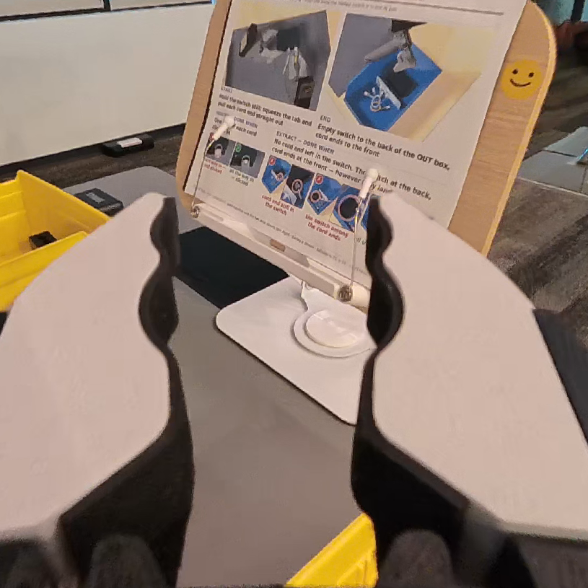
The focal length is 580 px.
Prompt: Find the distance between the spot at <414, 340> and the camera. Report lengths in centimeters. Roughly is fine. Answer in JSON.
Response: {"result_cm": 9}

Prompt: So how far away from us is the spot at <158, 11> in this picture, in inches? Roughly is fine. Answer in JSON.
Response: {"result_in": 125}

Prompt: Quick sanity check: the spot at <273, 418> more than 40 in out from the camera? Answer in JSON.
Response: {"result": false}

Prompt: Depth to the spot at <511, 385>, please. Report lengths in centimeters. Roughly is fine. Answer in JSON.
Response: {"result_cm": 8}

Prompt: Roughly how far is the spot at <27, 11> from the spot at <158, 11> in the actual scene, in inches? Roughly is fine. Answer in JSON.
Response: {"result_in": 29}

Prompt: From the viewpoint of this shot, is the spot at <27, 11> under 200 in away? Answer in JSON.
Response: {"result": true}

